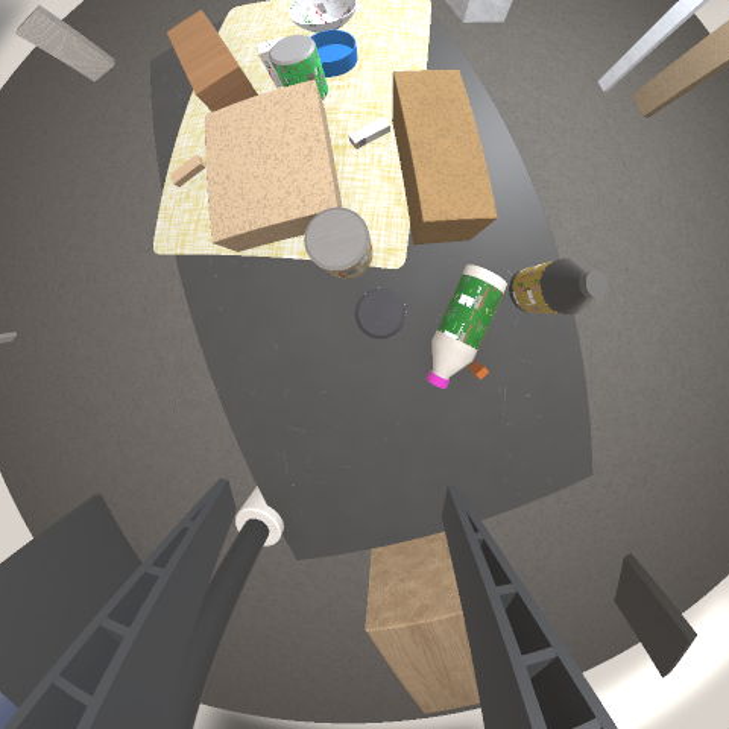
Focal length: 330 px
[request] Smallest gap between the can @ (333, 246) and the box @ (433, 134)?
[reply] 2.3 inches
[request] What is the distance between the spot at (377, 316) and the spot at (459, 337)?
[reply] 5.0 inches
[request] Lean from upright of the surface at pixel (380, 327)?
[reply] 87°
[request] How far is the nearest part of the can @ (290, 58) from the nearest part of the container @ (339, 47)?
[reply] 0.3 inches
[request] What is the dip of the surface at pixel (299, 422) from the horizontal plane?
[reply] 0°
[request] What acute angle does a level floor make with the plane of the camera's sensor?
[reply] 10°
